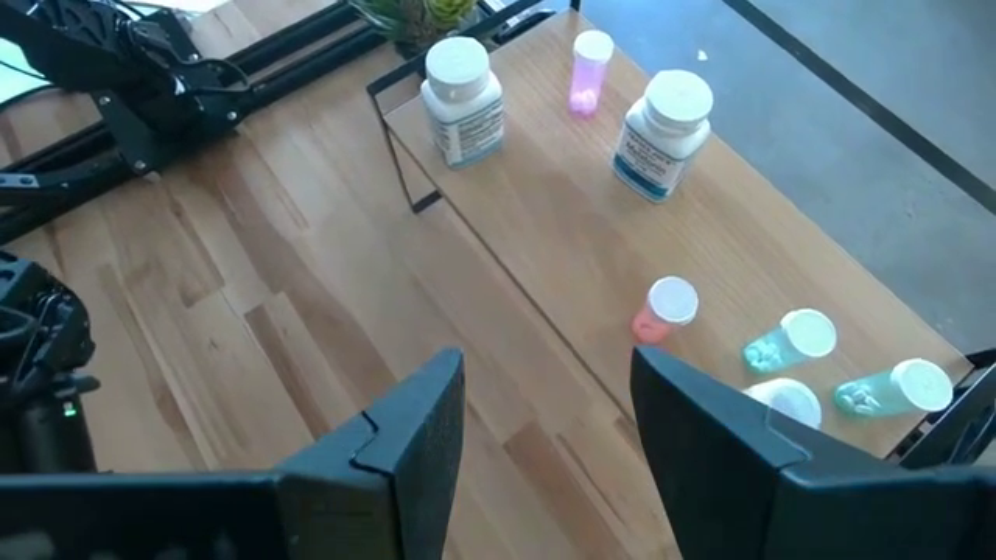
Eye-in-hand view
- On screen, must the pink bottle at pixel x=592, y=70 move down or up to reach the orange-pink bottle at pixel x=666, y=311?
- down
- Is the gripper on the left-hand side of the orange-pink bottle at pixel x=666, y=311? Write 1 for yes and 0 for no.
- 1
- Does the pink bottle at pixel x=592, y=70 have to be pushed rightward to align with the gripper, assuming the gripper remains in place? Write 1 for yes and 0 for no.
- 0
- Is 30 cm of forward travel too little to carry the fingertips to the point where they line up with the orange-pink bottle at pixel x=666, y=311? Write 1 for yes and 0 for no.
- 0
